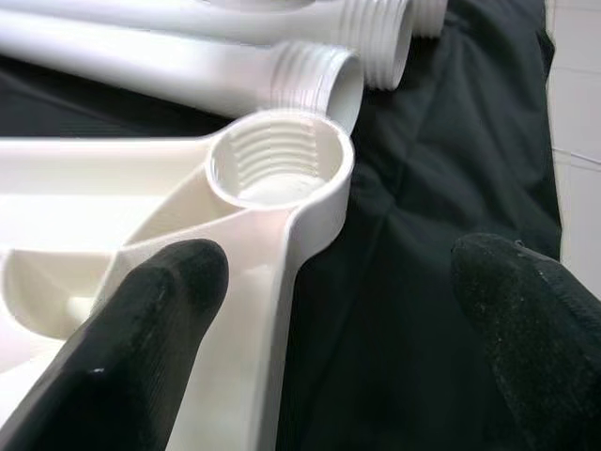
* **camera range to the spot at <363, 222> (centimetres):** 17.5
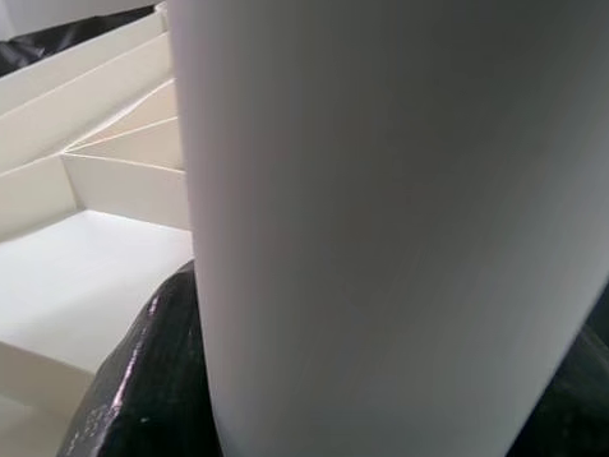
* **camera range to the spot at <143, 341> (centimetres):** 6.2
